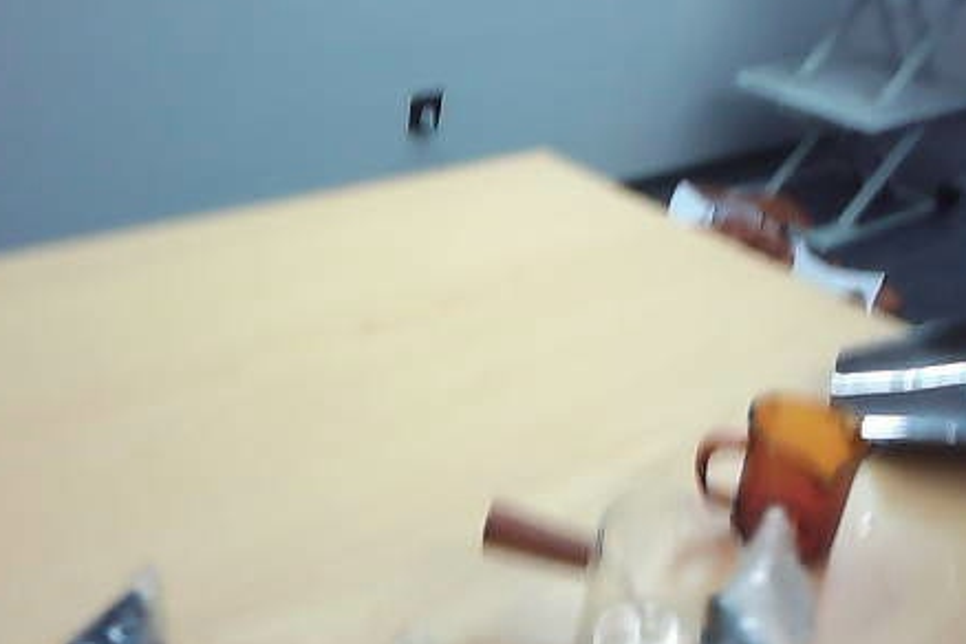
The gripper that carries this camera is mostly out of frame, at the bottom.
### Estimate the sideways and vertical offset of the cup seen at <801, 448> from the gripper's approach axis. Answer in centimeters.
right by 13.8 and down by 23.7

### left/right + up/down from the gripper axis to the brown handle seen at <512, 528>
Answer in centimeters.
right by 0.4 and down by 22.8

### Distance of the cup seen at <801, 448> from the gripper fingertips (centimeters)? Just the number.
40.5

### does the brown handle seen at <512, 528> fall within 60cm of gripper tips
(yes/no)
Yes.

